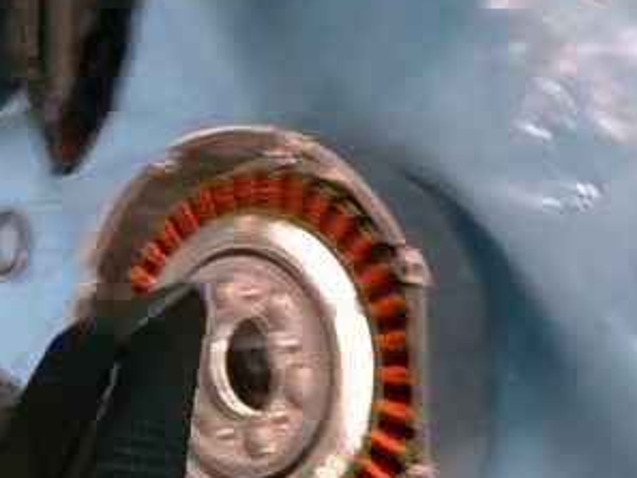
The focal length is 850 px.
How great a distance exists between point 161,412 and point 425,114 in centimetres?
9.4

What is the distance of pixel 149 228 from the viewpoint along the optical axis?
6.95 inches

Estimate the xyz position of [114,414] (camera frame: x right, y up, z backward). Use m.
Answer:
(-0.017, -0.015, -0.075)

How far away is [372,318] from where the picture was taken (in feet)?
0.456

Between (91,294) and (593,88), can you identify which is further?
(91,294)

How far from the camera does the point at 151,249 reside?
17.5 cm

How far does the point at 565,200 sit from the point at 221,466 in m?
0.077

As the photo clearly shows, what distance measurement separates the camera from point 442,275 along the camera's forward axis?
13.9 centimetres

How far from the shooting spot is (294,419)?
0.482 feet

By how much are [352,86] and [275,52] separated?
0.025 meters

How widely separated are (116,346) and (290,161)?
7.8 centimetres

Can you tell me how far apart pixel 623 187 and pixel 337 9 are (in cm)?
7.8

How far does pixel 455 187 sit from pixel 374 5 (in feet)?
0.160

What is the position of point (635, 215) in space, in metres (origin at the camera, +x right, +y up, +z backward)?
(0.053, 0.004, -0.137)

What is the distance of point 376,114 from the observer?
17.2 centimetres

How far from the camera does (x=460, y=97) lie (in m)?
0.160

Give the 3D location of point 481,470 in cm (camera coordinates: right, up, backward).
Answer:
(2.8, -4.0, -14.7)

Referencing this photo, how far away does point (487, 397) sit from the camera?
0.147m

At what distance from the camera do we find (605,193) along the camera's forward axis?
141 mm
